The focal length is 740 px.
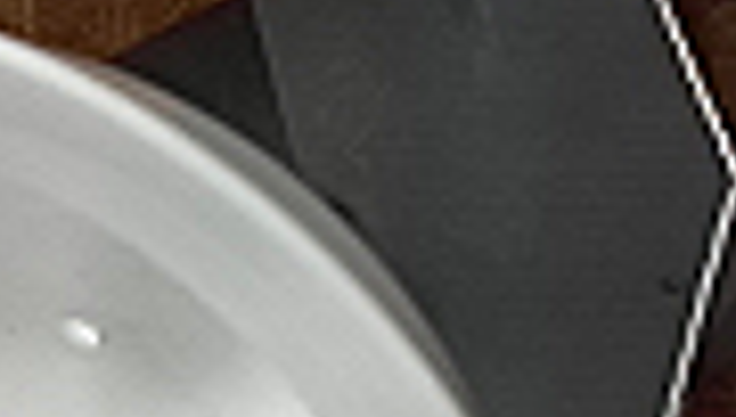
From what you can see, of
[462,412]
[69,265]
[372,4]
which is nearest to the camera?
[462,412]

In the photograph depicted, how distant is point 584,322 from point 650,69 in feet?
0.454

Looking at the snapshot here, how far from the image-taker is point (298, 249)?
0.108m

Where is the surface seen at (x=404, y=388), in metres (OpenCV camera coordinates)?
(0.005, 0.027, 0.110)

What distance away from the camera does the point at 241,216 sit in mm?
110

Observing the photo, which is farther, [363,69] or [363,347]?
[363,69]

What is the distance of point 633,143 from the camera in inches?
16.05

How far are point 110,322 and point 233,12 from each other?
1.307 ft

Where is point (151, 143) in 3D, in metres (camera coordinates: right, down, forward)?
(-0.032, -0.010, 0.106)

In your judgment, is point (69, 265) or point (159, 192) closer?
point (159, 192)

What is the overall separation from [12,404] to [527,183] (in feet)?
1.080

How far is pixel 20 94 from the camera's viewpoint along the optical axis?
4.21 inches

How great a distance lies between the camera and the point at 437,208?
0.448m

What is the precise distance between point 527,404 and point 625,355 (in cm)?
5.6

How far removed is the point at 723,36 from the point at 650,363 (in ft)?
1.251

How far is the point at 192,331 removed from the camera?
0.147 m

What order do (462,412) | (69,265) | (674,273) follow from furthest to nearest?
(674,273) → (69,265) → (462,412)

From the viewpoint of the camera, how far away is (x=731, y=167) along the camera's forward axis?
1.278 feet

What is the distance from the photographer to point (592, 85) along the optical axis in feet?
1.376

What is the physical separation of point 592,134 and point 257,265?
33.6cm

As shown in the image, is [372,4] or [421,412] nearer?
[421,412]

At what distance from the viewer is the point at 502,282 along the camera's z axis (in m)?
0.423

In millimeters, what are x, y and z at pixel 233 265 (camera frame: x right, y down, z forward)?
(-22, 9, 121)
